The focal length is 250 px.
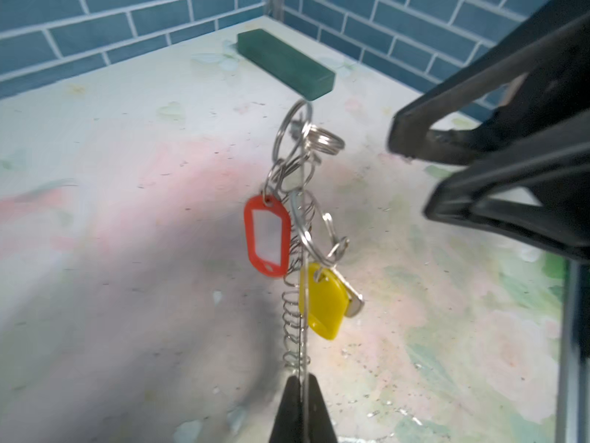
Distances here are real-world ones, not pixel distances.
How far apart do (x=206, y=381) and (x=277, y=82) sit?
1.435 ft

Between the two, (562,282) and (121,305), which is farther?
(562,282)

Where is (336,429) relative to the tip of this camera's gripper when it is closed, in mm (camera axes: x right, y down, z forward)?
(31, 92, 91)

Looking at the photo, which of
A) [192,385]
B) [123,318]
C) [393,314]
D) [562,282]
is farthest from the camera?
[562,282]

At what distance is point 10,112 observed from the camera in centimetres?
33.2

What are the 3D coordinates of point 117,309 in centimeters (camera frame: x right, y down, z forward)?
(-15.3, 7.1, 21.2)

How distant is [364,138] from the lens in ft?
1.314

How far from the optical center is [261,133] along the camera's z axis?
373mm

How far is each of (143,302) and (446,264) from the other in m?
0.319

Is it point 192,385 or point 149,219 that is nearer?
point 192,385

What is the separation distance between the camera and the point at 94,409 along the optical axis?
171 mm

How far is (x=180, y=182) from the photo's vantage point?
0.301m

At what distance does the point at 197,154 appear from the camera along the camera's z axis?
33.1cm

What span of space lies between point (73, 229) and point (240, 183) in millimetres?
171

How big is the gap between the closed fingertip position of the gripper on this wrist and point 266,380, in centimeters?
12.5

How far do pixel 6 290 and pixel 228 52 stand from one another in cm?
46.3

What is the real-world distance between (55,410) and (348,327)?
0.231 metres

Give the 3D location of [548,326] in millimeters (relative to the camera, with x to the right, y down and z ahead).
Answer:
(275, 106, 255)

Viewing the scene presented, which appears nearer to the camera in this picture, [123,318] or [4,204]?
[123,318]

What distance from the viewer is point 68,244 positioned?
24.1cm

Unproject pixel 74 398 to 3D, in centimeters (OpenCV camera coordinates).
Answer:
(-16.1, 12.1, 17.4)

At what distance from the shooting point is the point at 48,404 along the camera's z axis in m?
0.170

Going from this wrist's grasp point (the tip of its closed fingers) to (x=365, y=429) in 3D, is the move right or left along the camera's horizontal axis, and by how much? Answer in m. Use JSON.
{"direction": "right", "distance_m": 0.055}

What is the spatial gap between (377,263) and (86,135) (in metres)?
0.385

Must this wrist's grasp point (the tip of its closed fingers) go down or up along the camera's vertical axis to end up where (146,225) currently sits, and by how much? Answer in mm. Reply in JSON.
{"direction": "up", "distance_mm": 54}

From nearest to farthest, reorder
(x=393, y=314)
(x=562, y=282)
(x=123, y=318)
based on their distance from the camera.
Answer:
1. (x=123, y=318)
2. (x=393, y=314)
3. (x=562, y=282)

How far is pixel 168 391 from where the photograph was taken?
183 mm
